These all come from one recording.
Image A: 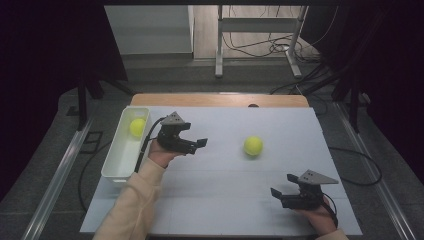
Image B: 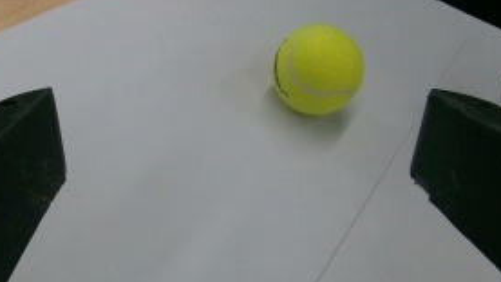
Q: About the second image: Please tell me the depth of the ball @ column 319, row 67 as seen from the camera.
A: 27 centimeters
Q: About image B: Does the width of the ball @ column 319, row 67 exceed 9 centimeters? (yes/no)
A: No
